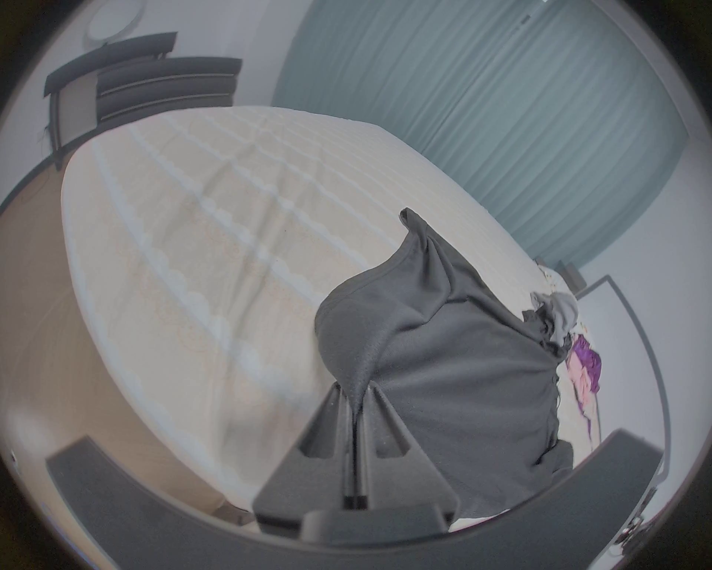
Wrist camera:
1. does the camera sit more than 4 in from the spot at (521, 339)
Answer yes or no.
Yes.
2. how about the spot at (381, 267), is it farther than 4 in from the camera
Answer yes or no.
Yes.
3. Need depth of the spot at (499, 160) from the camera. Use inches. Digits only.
40.5
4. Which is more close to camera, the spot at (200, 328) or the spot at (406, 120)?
spot at (200, 328)
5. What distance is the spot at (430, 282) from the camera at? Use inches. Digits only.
9.2
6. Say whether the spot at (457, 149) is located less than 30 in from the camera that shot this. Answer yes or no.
No.
